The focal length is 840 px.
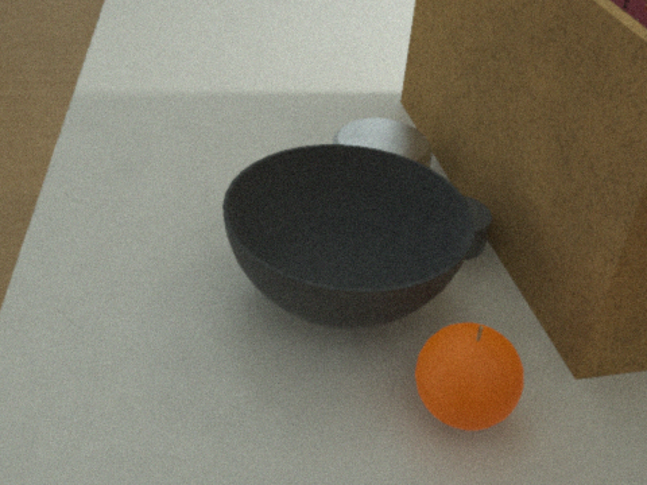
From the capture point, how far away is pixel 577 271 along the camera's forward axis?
0.537m

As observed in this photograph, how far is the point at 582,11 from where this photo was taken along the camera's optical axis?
0.503 m

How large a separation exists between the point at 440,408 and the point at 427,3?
1.326 feet

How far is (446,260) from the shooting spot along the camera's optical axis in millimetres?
584

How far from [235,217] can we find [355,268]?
99 mm

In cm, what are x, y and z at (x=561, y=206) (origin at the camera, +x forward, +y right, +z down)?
(54.9, 15.5, -2.3)

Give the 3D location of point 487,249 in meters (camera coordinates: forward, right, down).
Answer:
(0.656, 0.127, 0.006)

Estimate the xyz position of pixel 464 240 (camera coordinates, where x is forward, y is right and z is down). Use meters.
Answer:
(0.567, 0.095, -0.001)

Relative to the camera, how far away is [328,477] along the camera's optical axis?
476mm

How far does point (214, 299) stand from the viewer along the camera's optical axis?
0.586 m

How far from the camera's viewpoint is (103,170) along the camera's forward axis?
703mm

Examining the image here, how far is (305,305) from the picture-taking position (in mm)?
517

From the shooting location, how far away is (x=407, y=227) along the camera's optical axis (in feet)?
2.059

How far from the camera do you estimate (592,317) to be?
52.5 centimetres
